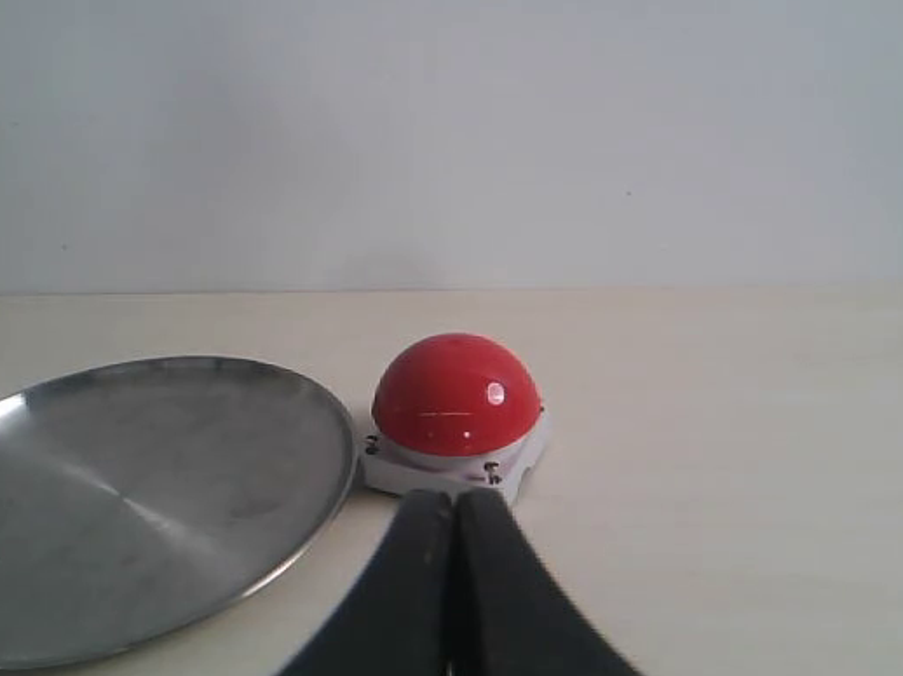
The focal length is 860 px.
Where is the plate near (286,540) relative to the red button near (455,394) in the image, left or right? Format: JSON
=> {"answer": "left"}
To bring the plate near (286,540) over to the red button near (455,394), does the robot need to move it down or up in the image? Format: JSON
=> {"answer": "up"}
